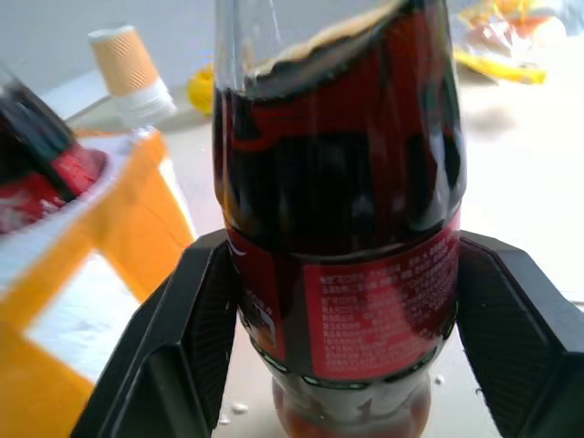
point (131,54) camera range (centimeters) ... 39.5
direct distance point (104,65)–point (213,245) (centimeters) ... 41.0
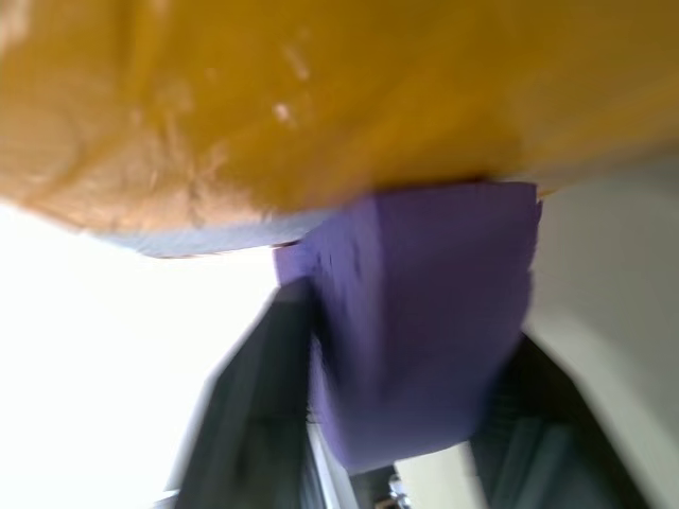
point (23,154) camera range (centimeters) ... 5.3
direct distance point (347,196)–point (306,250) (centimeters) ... 3.3
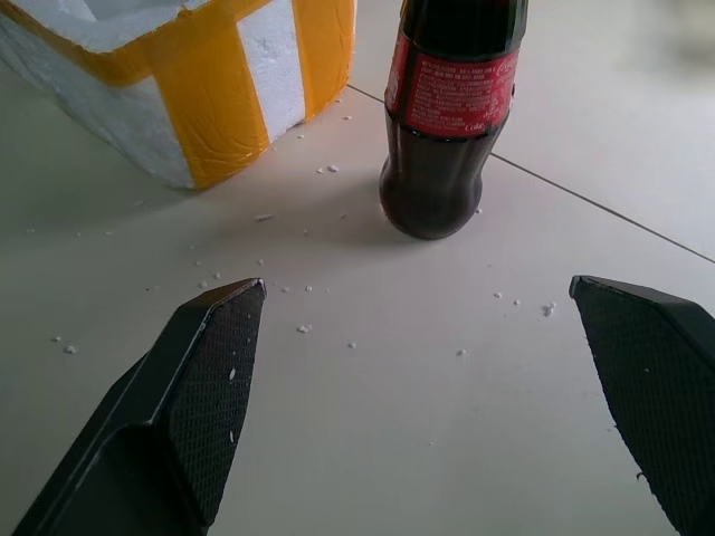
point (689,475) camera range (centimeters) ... 6.5
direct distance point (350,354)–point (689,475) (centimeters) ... 15.3
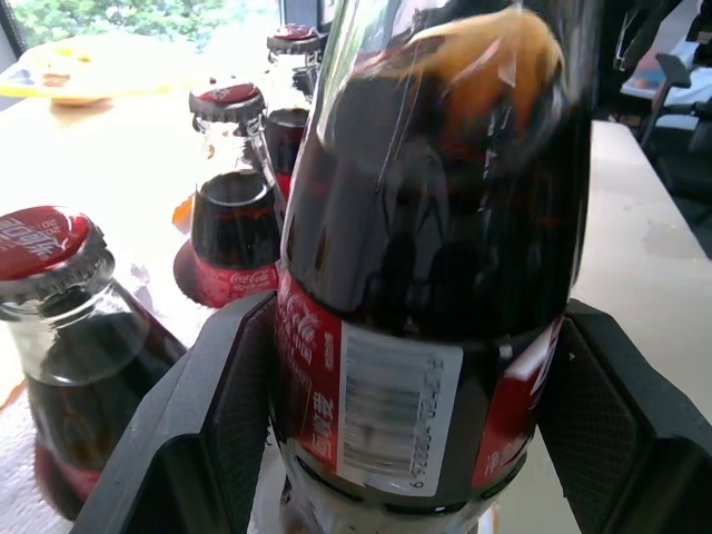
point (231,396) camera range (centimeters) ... 6.6
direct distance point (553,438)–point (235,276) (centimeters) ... 13.6
